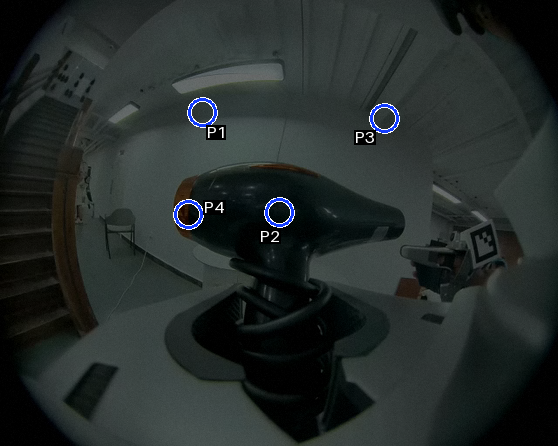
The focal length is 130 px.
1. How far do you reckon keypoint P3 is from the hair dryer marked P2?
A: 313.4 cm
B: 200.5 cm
B
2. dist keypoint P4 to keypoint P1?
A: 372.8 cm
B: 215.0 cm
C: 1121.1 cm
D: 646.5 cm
B
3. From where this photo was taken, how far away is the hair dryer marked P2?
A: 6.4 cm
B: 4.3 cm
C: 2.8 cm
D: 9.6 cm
D
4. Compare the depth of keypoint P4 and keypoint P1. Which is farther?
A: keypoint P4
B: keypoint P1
B
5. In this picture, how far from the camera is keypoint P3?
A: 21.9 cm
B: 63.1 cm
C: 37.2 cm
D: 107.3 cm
D
